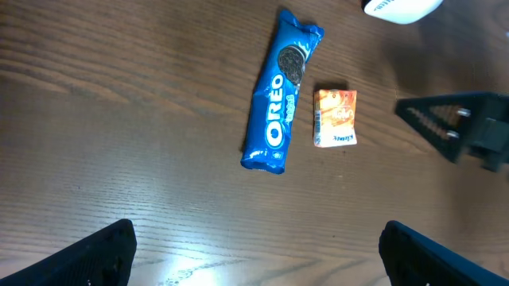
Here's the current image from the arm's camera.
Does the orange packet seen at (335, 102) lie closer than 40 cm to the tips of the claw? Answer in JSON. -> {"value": true}
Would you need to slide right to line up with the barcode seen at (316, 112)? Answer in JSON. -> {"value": true}
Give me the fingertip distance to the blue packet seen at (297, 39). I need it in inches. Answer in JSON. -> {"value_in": 10.7}
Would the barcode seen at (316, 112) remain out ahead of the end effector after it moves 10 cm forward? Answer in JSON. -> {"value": true}
